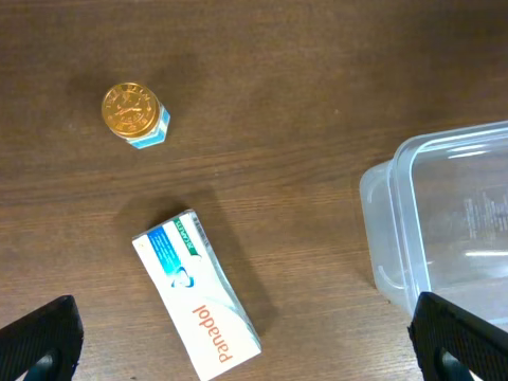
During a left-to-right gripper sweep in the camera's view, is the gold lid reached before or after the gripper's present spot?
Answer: Before
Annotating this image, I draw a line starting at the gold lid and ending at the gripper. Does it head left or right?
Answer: Right
